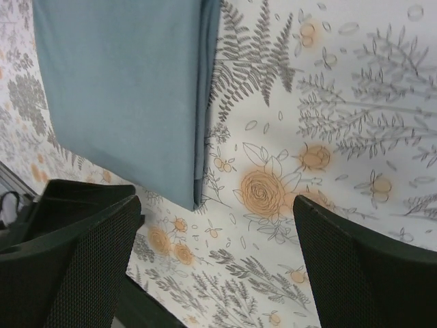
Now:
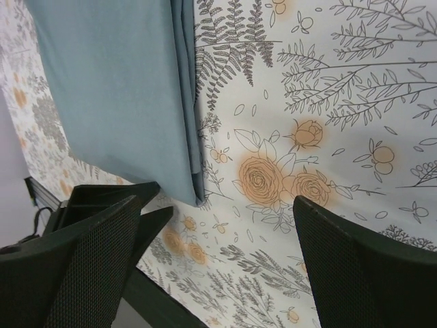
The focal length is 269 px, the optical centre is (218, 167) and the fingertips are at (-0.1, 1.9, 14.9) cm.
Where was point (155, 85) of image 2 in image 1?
[169, 90]
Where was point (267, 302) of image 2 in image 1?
[250, 305]
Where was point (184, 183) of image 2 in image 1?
[184, 187]
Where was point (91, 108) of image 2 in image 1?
[88, 99]
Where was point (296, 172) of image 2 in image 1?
[299, 190]
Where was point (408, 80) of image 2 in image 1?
[413, 125]
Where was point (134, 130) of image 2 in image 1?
[138, 130]
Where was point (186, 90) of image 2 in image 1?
[201, 100]
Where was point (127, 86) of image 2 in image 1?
[136, 85]
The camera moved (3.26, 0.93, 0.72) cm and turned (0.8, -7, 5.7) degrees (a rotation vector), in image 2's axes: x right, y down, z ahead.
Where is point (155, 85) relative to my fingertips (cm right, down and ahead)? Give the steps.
Match in image 1: (169, 90)
Lens distortion: small
Corrected for the turn = (169, 90) rotated by (-0.8, 7, -5.7) degrees = (195, 99)
Parallax in x = 195 - 155 = 40 px
Pixels from centre = 195 - 218 = -23 px
Depth = (focal length · move right - pixels from centre · move ahead) / parallax = (269 · 3.26 - (-23) · 0.72) / 40 = (876.94 - (-16.56)) / 40 = 893.5 / 40 = 22.3 cm
Right of the camera = (x - centre x) · depth / focal length = (155 - 218) · 22.3 / 269 = -5.2 cm
Down from the camera = (y - centre y) · depth / focal length = (85 - 167) · 22.3 / 269 = -6.8 cm
Offset = (right, down, depth) - fingertips = (-5.2, -6.8, 22.3) - (-0.1, 1.9, 14.9) = (-5.1, -8.7, 7.4) cm
Between the fingers? no
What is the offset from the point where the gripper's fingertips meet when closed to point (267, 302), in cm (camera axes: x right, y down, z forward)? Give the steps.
Match in image 1: (250, 305)
Lens distortion: small
Corrected for the turn = (250, 305) rotated by (-0.8, 7, -5.7) degrees = (299, 308)
Parallax in x = 299 - 267 = 32 px
Pixels from centre = 299 - 218 = 81 px
Depth = (focal length · move right - pixels from centre · move ahead) / parallax = (269 · 3.26 - 81 · 0.72) / 32 = (876.94 - 58.32) / 32 = 818.62 / 32 = 25.6 cm
Right of the camera ≈ 4.7 cm
Down from the camera ≈ 13.0 cm
Offset = (right, down, depth) - fingertips = (4.7, 13.0, 25.6) - (-0.1, 1.9, 14.9) = (4.8, 11.1, 10.7) cm
Between the fingers? no
